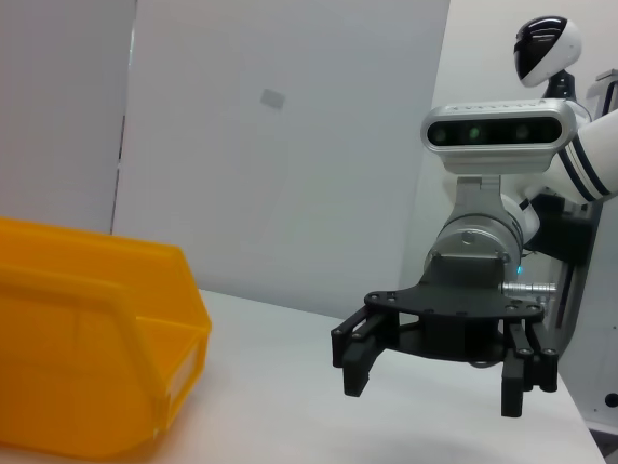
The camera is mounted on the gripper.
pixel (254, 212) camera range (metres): 0.89
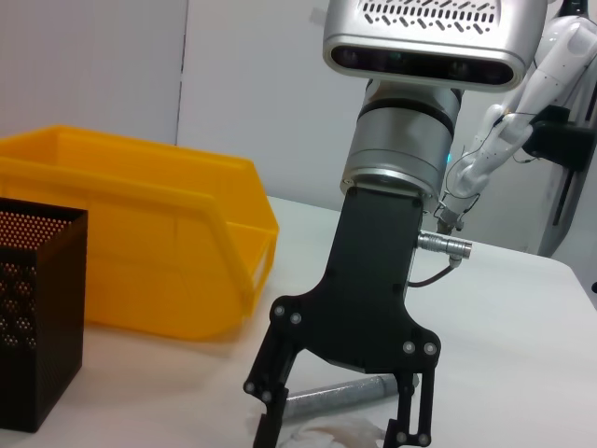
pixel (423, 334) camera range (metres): 0.26
